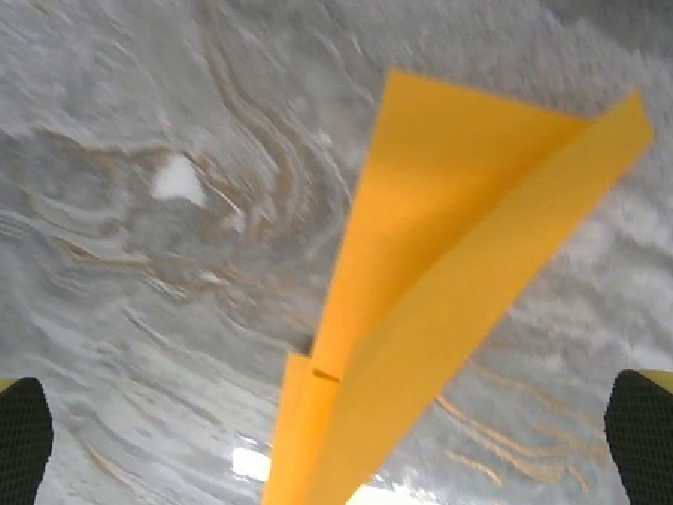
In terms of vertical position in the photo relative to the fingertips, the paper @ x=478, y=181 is further up.
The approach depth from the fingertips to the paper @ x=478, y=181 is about 97 millimeters.
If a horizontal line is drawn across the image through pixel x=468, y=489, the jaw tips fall above it.
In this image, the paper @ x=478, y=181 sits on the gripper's right.
